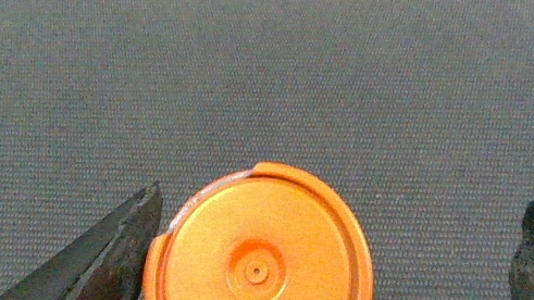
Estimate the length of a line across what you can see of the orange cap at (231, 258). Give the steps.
True size ≈ 4.3 cm
Opposite edges: (147, 258), (370, 258)
Apparent size = 370 - 147 = 223 px
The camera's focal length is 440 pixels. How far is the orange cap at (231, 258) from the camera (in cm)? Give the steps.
Depth = focal length × true size / apparent size = 440 × 4.3 / 223 = 8.5 cm
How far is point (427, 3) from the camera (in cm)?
23.3
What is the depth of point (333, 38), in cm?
22.1
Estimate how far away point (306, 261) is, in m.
0.085
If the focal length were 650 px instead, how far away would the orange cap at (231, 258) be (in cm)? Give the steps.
Depth = focal length × true size / apparent size = 650 × 4.3 / 223 = 12.5 cm
